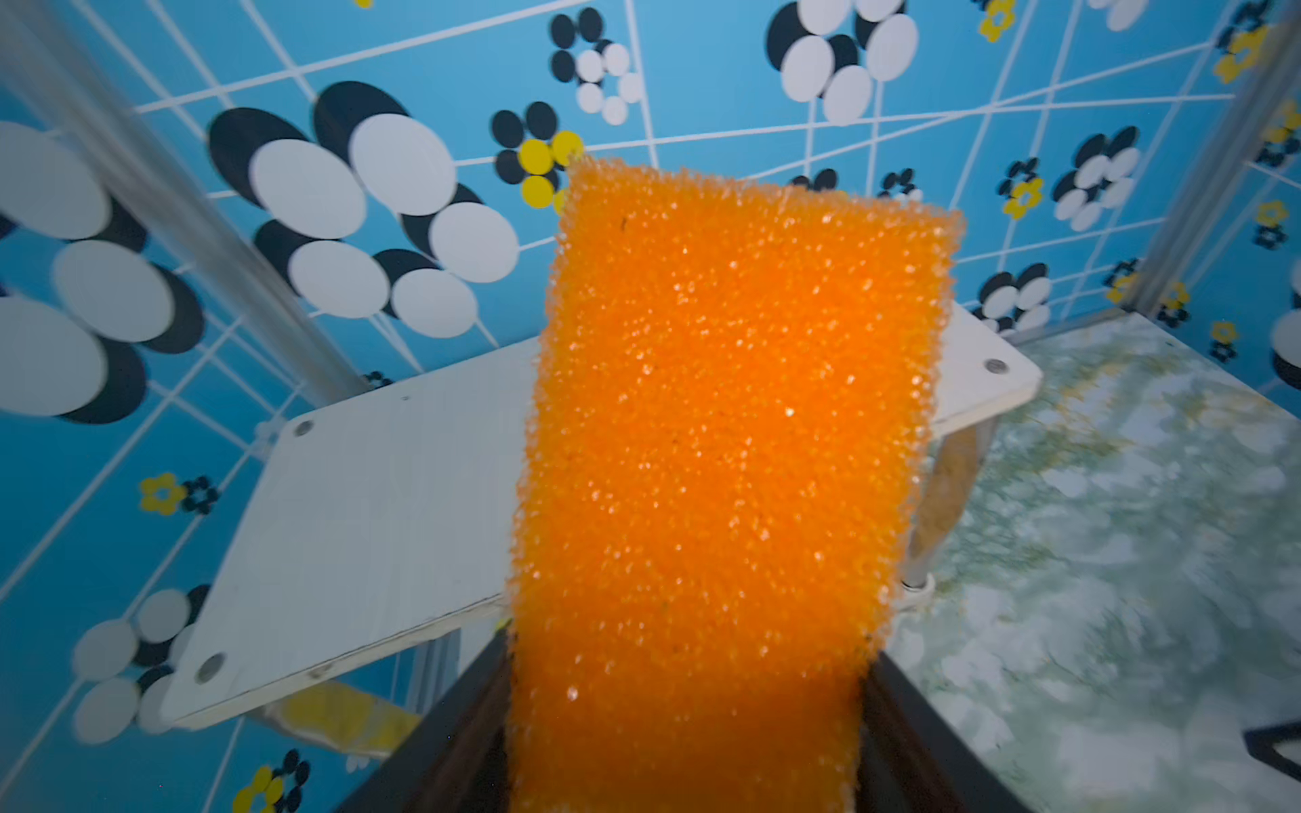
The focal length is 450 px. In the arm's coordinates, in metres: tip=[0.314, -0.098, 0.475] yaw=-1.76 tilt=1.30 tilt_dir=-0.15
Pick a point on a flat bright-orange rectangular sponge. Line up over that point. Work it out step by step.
Flat bright-orange rectangular sponge: at (726, 458)
Going straight down, the gripper lands at: (675, 639)
Offset right in the image ≈ 0.015 m
Offset up in the image ≈ 0.009 m
Image right, in the arm's axes = (cos(yaw), sin(yaw)) = (cos(-1.76), sin(-1.76)) = (-0.188, -0.982)
Image up, in the arm's axes = (-sin(yaw), cos(yaw)) = (0.982, -0.188)
Move = offset right × image right + offset up × image up = 0.015 × (-0.188, -0.982) + 0.009 × (0.982, -0.188) = (0.006, -0.016) m
Goal = tip + move = (0.314, -0.098) + (0.006, -0.016) = (0.320, -0.114) m
Length of the move = √(0.006² + (-0.016)²) = 0.017 m
Lined up before moving (within 0.02 m)? 0.017 < 0.02, so yes
